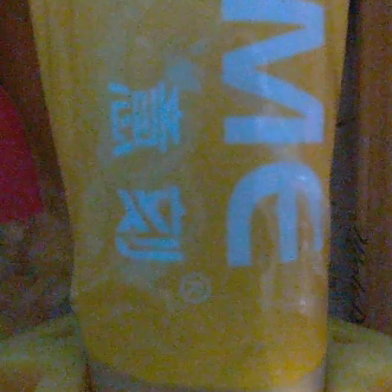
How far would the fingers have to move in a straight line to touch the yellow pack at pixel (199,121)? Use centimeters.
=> Measured at the fingertips, my distance to the yellow pack at pixel (199,121) is 5.4cm.
